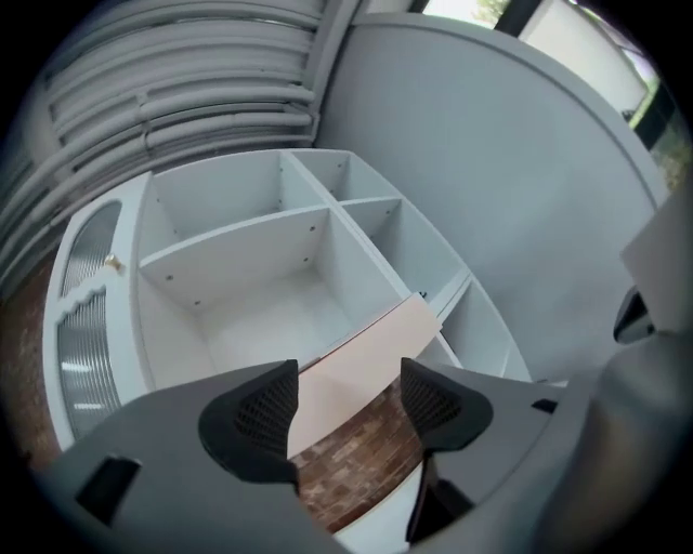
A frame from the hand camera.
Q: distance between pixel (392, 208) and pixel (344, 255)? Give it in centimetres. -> roughly 28.1 centimetres
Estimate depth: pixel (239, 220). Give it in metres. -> roughly 0.526 metres
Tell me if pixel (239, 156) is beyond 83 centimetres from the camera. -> no
